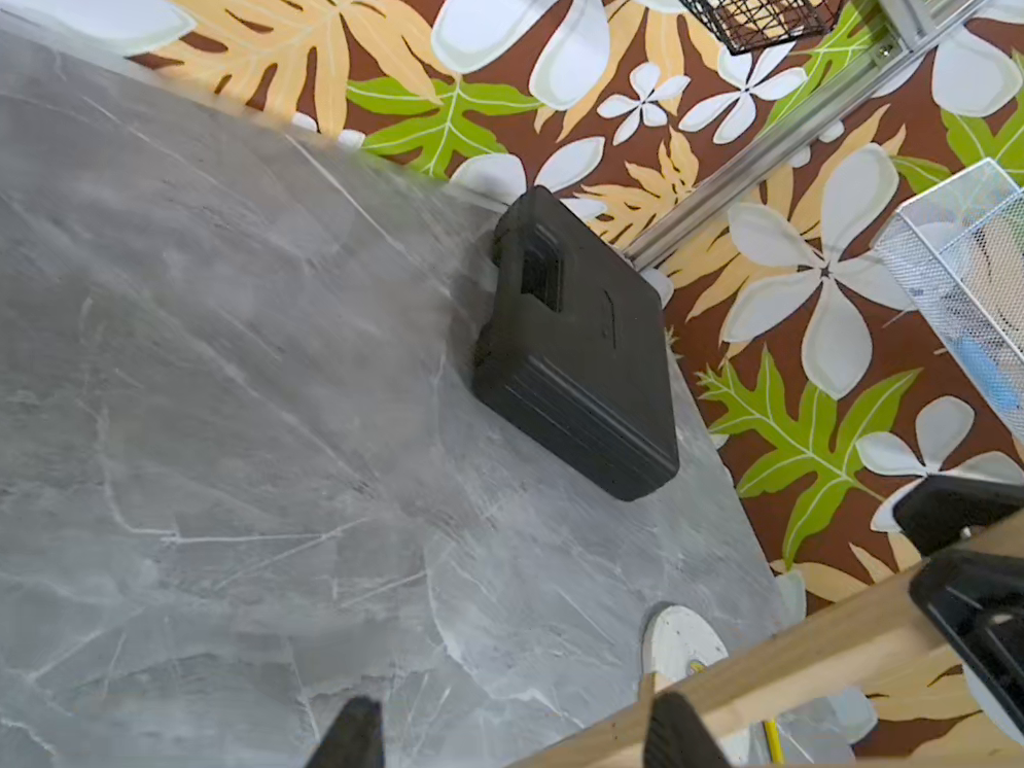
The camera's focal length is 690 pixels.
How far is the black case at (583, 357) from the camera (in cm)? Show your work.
True span ≈ 19.9 cm
Opposite edges: (498, 280), (677, 443)
Apparent span = √((677 - 498)² + (443 - 280)²) = 242 px
Distance = focal length × true span / apparent span = 690 × 19.9 / 242 = 56.7 cm
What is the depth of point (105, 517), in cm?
31.2
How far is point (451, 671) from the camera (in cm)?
40.0
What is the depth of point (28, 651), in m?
0.269
